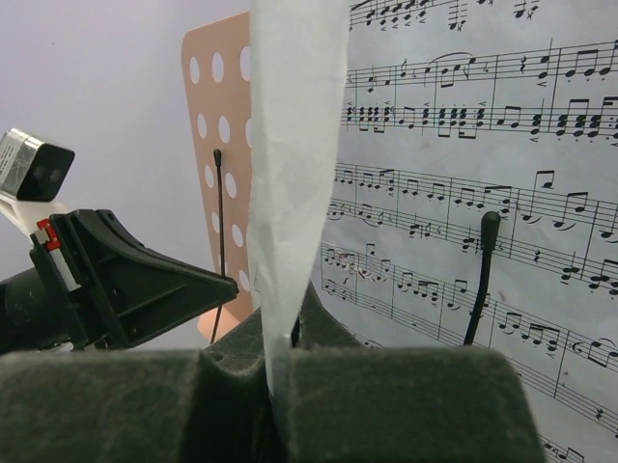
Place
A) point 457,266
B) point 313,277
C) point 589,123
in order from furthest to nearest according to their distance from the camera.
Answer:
1. point 313,277
2. point 457,266
3. point 589,123

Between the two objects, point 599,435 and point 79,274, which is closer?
point 599,435

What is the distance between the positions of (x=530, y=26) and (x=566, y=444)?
0.436 feet

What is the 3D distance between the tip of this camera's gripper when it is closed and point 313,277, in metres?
0.064

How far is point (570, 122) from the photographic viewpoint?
0.341 feet

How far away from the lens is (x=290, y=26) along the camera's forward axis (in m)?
0.067

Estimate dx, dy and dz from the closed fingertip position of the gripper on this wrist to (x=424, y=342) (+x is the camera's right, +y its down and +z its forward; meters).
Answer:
(0.055, 0.028, 0.016)

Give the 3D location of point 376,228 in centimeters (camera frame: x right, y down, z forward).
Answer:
(2.9, -0.3, 17.1)

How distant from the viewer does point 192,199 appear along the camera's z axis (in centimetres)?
71.5

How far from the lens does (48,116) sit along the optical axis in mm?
580

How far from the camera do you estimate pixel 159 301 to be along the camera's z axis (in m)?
0.250

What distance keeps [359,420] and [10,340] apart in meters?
0.307

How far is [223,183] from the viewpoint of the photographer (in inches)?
12.21

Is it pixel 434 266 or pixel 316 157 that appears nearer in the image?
pixel 316 157

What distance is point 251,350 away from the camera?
0.077m

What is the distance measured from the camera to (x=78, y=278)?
9.28 inches

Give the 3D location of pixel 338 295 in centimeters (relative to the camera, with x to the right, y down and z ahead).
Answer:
(1.4, 3.2, 20.0)

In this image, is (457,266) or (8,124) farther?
(8,124)

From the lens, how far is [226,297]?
26.0cm

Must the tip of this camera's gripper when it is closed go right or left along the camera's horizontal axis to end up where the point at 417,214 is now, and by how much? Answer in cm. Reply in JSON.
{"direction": "right", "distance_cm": 4.8}

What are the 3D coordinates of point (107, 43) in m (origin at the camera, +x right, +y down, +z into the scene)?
(-0.321, -0.300, 0.588)

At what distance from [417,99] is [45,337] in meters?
0.270

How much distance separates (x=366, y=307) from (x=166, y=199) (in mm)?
595

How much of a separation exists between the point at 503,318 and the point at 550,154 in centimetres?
5.9

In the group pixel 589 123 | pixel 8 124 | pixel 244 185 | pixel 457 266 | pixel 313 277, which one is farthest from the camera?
pixel 8 124

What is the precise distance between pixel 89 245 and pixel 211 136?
12.3cm

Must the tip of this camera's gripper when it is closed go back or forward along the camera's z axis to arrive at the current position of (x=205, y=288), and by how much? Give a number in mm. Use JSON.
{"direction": "forward", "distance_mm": 105}
